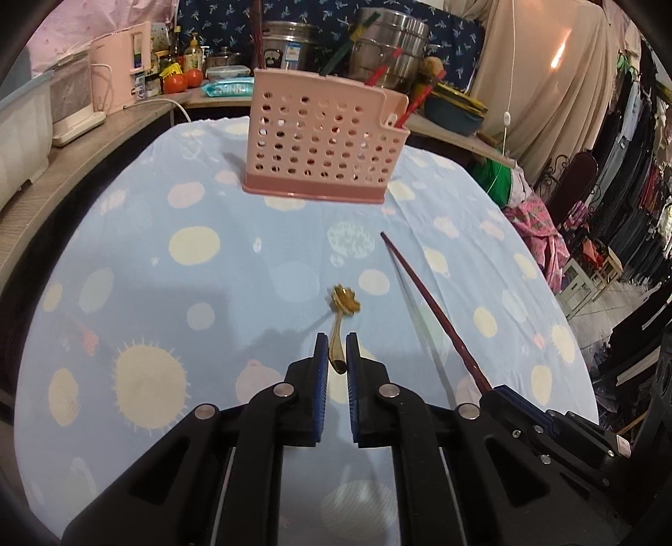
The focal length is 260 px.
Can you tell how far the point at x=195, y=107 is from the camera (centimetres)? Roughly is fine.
52cm

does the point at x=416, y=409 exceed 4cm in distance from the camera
Yes

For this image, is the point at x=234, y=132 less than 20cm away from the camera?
No

